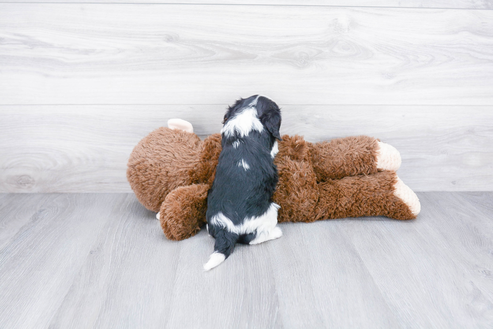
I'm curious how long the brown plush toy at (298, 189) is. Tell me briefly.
50 cm, roughly.
